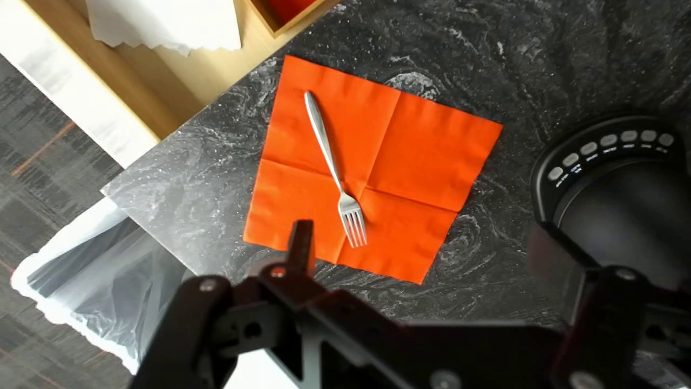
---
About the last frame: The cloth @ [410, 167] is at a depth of 46.9 cm.
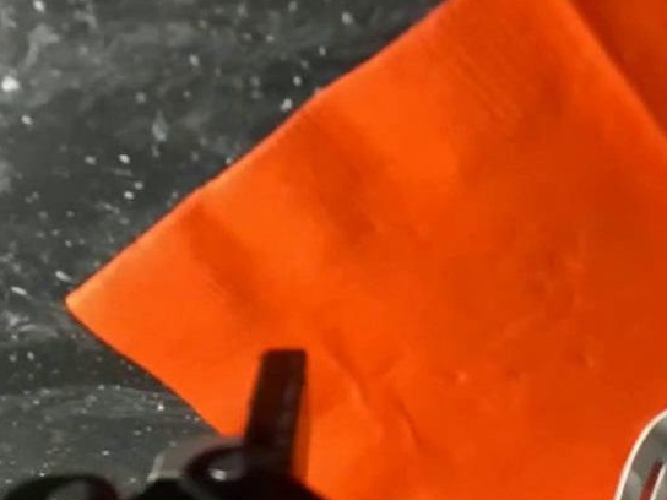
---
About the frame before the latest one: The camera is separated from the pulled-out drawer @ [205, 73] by 56.5 cm.
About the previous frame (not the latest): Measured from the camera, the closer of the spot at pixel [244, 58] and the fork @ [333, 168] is the fork @ [333, 168].
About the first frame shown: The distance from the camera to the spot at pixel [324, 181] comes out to 47.6 cm.
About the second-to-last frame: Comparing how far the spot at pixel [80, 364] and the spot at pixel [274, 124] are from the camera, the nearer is the spot at pixel [274, 124].
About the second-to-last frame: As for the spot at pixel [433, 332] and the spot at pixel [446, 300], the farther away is the spot at pixel [446, 300].
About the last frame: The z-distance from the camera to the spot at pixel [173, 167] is 17.7 cm.
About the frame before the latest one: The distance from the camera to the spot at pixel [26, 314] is 171.0 cm.
